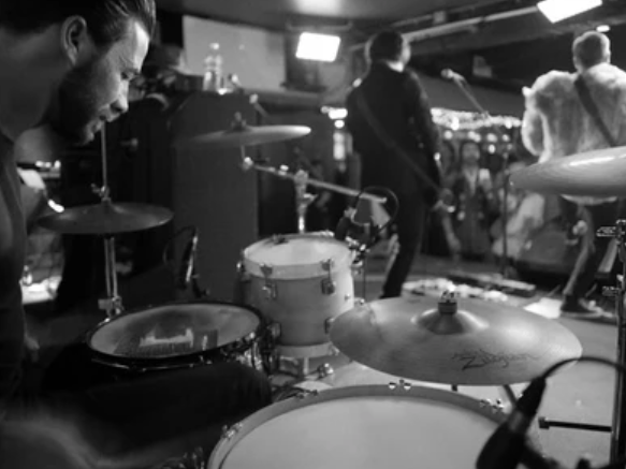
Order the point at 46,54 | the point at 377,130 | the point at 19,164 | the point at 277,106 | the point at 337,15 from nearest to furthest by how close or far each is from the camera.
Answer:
the point at 46,54 < the point at 377,130 < the point at 19,164 < the point at 337,15 < the point at 277,106

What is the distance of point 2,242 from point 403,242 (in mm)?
3338

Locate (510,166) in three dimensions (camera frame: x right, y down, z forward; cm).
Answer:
(234, -81, 636)

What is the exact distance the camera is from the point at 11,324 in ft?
3.55

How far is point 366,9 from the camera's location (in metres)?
5.81

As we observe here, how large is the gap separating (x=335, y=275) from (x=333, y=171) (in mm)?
4900

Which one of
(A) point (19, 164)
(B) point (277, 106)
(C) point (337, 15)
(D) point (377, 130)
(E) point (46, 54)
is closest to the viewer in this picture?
(E) point (46, 54)

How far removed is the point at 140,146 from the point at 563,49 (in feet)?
21.5

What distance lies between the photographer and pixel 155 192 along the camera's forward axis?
418 cm

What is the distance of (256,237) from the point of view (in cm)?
470

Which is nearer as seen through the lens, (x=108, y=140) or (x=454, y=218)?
(x=108, y=140)

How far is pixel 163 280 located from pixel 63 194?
3.65 feet

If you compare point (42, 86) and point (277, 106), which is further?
point (277, 106)

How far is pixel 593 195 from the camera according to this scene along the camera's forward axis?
4.19 feet

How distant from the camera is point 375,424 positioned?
1235 millimetres

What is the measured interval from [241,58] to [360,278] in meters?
3.04

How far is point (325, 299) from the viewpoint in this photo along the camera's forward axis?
3.07 meters

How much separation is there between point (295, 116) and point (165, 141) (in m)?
3.48

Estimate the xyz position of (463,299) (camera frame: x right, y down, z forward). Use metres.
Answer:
(0.48, 0.21, 1.73)

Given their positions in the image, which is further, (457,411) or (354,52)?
(354,52)

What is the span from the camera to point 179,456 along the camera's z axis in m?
1.39

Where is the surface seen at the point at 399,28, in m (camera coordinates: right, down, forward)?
(1.02, -2.43, 6.24)

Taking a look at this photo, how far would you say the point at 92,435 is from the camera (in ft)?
4.04
